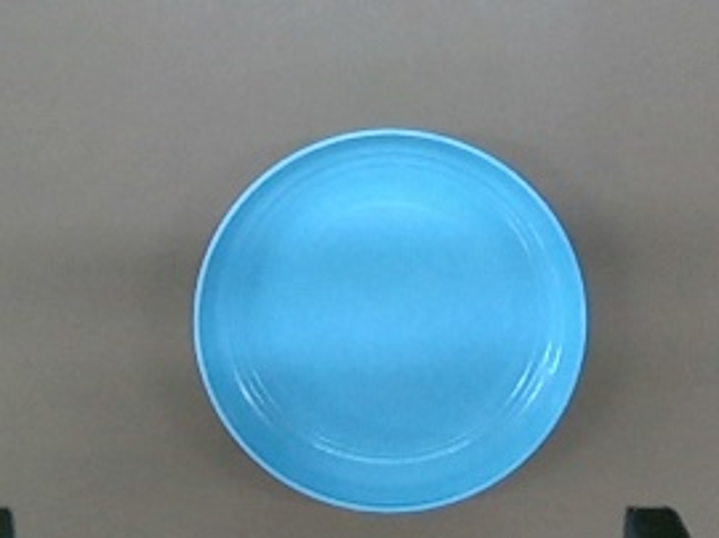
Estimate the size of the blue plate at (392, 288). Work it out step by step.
Physical size ≈ 19.5 cm
Opposite edges: (195, 320), (584, 320)
Apparent size = 584 − 195 = 389 px
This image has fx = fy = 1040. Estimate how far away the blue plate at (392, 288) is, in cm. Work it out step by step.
Depth = focal length × physical size ÷ apparent size = 1040 × 19.5 ÷ 389 = 52.1 cm
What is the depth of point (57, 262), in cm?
54.0
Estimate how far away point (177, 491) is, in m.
0.552
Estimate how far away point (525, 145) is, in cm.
53.5
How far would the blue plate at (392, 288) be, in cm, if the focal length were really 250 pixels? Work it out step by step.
Depth = focal length × physical size ÷ apparent size = 250 × 19.5 ÷ 389 = 12.5 cm
